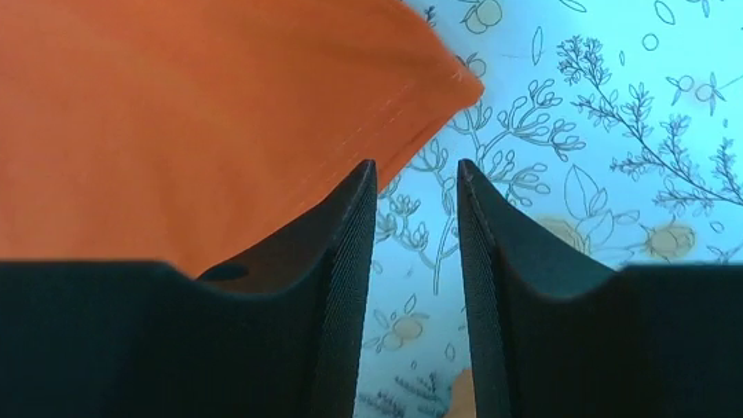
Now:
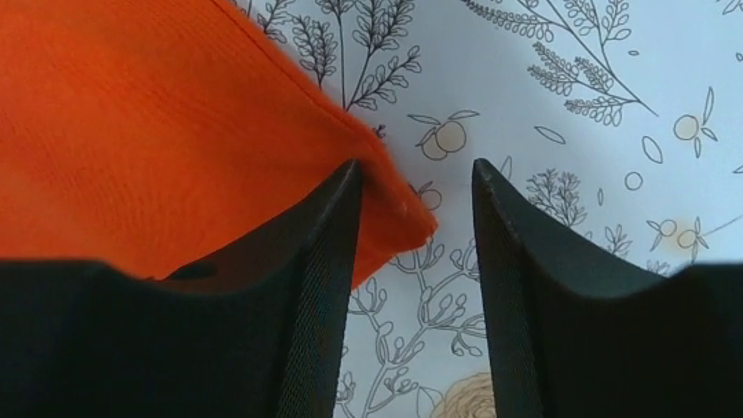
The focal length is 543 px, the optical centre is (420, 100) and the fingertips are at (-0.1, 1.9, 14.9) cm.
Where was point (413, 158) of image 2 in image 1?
[459, 33]
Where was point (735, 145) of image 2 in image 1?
[740, 3]
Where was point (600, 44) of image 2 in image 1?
out of view
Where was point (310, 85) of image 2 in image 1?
out of view
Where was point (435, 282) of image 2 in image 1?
[487, 141]
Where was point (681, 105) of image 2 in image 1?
out of view
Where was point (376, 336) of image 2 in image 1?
[441, 190]
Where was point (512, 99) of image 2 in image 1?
out of view
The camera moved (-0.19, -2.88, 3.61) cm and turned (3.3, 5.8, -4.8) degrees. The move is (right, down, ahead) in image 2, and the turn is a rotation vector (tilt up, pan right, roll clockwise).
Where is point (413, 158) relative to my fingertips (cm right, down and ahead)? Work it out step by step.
In image 1: (459, 33)
Lens distortion: small
Corrected for the turn = (459, 33) rotated by (-3.3, -5.8, 4.8) degrees = (408, 66)
Parallax in y = 66 - 158 = -92 px
Pixels from centre = 66 - 100 = -34 px
Depth = (focal length × move down - pixels from centre × move ahead) / parallax = (543 × (-2.88) - (-34) × 3.61) / (-92) = (-1563.84 - (-122.74)) / (-92) = -1441.1 / (-92) = 15.7 cm
Right of the camera = (x - centre x) × depth / focal length = (413 - 420) × 15.7 / 543 = -0.2 cm
Down from the camera = (y - centre y) × depth / focal length = (158 - 100) × 15.7 / 543 = 1.7 cm
Offset = (right, down, depth) - fingertips = (-0.2, 1.7, 15.7) - (-0.1, 1.9, 14.9) = (-0.1, -0.2, 0.8) cm
Would the fingertips close on that exact spot? maybe
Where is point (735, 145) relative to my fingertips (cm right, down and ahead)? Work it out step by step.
In image 1: (740, 3)
Lens distortion: small
Corrected for the turn = (740, 3) rotated by (-3.3, -5.8, 4.8) degrees = (673, 62)
Parallax in y = 62 - 145 = -83 px
Pixels from centre = 62 - 100 = -38 px
Depth = (focal length × move down - pixels from centre × move ahead) / parallax = (543 × (-2.88) - (-38) × 3.61) / (-83) = (-1563.84 - (-137.18)) / (-83) = -1426.66 / (-83) = 17.2 cm
Right of the camera ≈ 10.2 cm
Down from the camera ≈ 1.4 cm
Offset = (right, down, depth) - fingertips = (10.2, 1.4, 17.2) - (-0.1, 1.9, 14.9) = (10.3, -0.5, 2.3) cm
Would the fingertips close on that exact spot? no
